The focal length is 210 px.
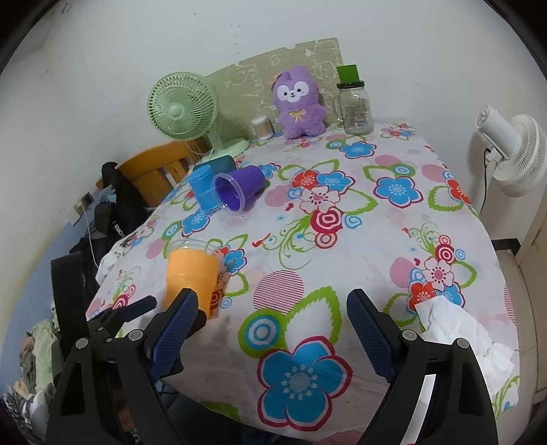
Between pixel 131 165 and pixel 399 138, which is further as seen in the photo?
pixel 131 165

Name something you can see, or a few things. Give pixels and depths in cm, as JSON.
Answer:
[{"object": "orange cup", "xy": [191, 274], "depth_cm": 22.2}]

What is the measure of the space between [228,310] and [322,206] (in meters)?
0.200

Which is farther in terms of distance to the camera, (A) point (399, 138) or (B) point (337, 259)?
(A) point (399, 138)

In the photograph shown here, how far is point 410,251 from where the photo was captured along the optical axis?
0.677ft

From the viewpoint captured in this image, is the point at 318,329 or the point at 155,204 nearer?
the point at 318,329

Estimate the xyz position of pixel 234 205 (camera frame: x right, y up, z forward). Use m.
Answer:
(-0.071, 0.053, 0.387)

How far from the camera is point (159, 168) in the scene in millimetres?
872

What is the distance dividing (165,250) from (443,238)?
0.455 metres

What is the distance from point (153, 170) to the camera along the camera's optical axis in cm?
87.6

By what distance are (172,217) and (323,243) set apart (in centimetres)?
36.6

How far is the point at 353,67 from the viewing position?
0.351 m

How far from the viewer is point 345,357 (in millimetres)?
156

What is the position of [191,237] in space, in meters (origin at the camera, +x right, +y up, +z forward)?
(-0.149, -0.006, 0.371)

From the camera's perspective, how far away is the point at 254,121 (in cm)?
61.4

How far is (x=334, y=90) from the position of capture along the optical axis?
51.4cm

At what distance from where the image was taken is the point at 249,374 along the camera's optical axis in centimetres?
17.0

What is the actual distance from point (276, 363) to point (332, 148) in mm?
453
